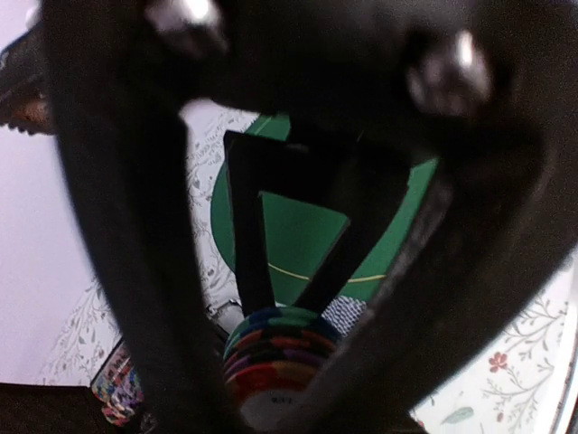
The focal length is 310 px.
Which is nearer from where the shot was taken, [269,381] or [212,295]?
[269,381]

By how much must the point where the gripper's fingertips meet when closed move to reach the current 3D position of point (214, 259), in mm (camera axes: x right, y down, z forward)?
(-100, 13, 323)

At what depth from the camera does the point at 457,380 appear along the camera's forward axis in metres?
0.210

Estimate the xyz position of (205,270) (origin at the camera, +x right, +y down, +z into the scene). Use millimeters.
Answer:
(-112, 80, 411)

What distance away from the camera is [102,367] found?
326 mm

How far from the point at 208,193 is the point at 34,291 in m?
0.398

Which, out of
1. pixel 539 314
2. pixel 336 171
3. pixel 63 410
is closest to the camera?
pixel 336 171

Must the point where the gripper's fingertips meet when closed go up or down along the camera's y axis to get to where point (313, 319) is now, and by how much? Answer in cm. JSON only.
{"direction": "up", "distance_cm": 2.2}

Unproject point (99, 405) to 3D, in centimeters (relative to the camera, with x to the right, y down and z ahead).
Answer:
(-23.9, 24.6, 29.1)

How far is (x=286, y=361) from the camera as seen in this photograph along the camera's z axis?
0.219 ft

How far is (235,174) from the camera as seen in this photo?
10.3cm

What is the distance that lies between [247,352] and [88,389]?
0.407 meters

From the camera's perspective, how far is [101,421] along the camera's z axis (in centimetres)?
27.4

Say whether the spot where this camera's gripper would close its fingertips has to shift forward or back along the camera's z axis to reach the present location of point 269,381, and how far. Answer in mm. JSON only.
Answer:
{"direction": "back", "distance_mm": 29}

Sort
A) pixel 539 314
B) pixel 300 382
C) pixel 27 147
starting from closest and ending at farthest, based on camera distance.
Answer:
pixel 300 382 < pixel 539 314 < pixel 27 147

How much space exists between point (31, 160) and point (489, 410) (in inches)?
27.70

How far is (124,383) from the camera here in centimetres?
29.4

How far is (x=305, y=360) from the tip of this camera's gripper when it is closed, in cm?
3.2

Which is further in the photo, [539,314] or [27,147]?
[27,147]

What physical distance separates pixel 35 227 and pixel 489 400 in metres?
0.683

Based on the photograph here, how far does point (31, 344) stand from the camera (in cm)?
43.0

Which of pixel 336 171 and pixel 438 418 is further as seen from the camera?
pixel 438 418

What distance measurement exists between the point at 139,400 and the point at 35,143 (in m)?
0.449

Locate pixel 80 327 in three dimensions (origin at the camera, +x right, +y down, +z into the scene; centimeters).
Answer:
(-38.3, 21.3, 45.9)

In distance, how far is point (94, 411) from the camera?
28.6cm

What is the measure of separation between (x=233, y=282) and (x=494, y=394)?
316 millimetres

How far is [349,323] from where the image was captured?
25.7cm
